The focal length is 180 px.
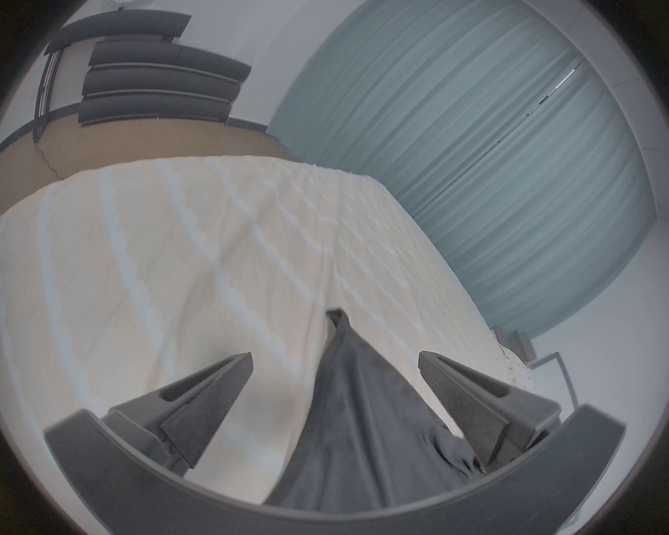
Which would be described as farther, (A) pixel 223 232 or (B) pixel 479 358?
(B) pixel 479 358

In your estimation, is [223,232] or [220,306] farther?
[223,232]

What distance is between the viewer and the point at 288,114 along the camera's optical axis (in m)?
1.39

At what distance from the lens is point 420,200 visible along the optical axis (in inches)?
48.37

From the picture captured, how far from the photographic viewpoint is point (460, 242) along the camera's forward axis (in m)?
1.20

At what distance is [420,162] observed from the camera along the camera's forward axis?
1131 millimetres

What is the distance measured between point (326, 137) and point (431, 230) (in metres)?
1.17

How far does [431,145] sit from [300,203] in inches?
51.11

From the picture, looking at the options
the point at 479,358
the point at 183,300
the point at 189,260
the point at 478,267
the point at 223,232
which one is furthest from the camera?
the point at 478,267

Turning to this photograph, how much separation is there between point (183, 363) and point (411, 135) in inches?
62.44

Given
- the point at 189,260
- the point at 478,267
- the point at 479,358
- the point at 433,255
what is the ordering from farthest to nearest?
the point at 478,267 > the point at 433,255 > the point at 479,358 > the point at 189,260

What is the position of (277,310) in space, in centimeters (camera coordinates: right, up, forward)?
(-5.7, -4.4, 17.9)

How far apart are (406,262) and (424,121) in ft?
4.07

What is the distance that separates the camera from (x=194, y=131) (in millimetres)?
886

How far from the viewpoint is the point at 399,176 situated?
1.23 metres

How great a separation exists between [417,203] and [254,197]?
51.41 inches

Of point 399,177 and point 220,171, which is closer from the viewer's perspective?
point 220,171

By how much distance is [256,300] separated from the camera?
6.72 inches

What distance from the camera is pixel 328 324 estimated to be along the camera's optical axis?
0.676ft

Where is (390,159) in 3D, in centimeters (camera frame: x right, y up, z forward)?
(43.6, 82.7, 121.7)

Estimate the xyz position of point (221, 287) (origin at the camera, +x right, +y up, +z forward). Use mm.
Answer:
(-105, -18, 153)

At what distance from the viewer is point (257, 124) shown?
4.533ft

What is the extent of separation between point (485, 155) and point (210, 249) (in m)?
1.58
